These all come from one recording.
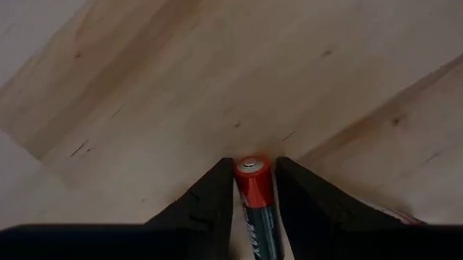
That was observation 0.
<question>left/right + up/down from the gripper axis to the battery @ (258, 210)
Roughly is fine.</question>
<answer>right by 0.00 m, then down by 0.01 m</answer>
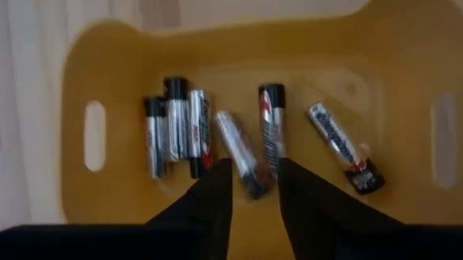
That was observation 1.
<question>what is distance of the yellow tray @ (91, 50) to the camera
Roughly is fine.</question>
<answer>0.11 m</answer>
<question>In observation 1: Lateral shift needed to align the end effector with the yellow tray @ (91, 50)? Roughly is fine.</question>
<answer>left by 0.07 m</answer>
